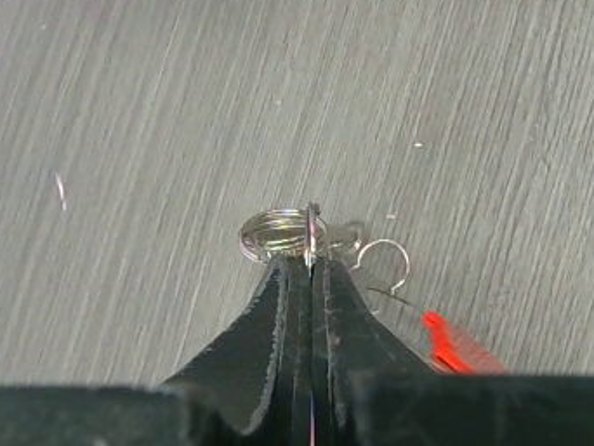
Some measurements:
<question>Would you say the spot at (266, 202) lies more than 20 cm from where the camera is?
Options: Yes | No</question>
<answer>Yes</answer>
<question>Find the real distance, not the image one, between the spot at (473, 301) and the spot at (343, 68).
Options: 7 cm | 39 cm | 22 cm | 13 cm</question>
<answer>13 cm</answer>
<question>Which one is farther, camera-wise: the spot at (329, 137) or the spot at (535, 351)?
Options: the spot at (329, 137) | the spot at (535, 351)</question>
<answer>the spot at (329, 137)</answer>
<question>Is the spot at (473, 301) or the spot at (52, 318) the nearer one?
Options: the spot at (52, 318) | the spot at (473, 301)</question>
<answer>the spot at (473, 301)</answer>
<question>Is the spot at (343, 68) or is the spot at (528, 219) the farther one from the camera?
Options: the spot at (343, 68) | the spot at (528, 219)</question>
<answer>the spot at (343, 68)</answer>
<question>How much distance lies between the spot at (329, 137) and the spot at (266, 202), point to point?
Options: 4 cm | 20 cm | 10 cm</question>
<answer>4 cm</answer>
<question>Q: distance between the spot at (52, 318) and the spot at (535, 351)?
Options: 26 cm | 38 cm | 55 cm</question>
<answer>26 cm</answer>
